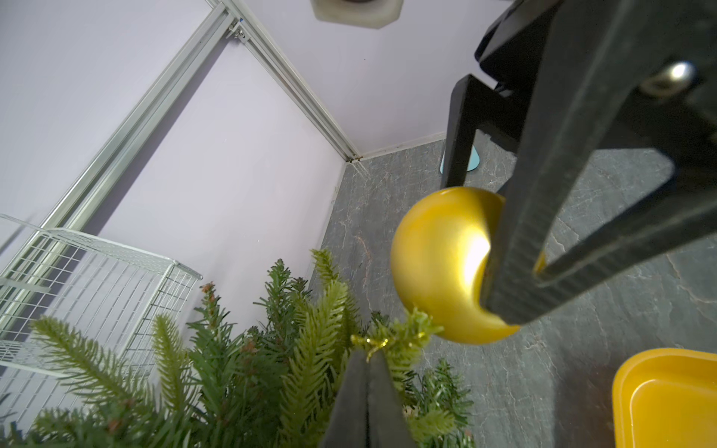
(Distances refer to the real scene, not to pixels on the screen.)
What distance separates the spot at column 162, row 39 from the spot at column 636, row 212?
591 mm

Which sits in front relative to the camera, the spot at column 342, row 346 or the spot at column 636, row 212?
the spot at column 636, row 212

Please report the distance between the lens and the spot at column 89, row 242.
301 mm

